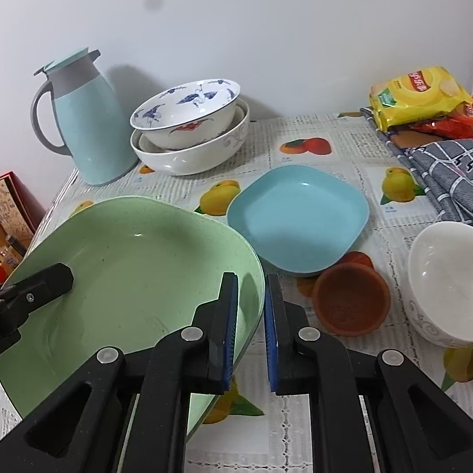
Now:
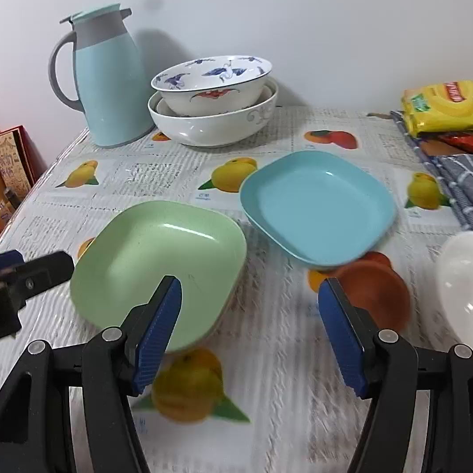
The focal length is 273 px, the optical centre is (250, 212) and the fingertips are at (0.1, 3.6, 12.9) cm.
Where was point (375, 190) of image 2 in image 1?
[348, 194]
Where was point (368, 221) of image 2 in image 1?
[345, 225]
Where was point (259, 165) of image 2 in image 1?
[242, 187]
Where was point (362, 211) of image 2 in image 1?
[338, 216]
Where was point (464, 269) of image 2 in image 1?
[437, 257]
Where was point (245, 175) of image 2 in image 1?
[230, 199]
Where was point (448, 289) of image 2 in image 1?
[424, 277]
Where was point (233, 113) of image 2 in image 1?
[210, 142]
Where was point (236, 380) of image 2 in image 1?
[247, 381]
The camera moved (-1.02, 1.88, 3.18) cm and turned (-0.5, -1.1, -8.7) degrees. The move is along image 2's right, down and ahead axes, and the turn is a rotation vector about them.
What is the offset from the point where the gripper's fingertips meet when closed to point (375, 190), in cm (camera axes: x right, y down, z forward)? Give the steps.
In image 1: (348, 194)
Lens distortion: too large to triangulate
Depth ≈ 27.3 cm
Right of the camera ≈ 13.6 cm
Down from the camera ≈ -2.4 cm
Offset = (right, down, depth) - fingertips = (13.6, -2.4, 27.3) - (0.1, 3.6, 12.9) = (13.5, -6.0, 14.4) cm
If I closed now, would that point be between the fingertips? no
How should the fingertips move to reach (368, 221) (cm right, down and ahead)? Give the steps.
In image 1: (345, 225)
Lens distortion: too large to triangulate
Depth ≈ 26.2 cm
Right of the camera ≈ 12.2 cm
Down from the camera ≈ 1.0 cm
Offset = (right, down, depth) - fingertips = (12.2, 1.0, 26.2) - (0.1, 3.6, 12.9) = (12.1, -2.6, 13.3) cm
If I closed now, would that point be between the fingertips? no
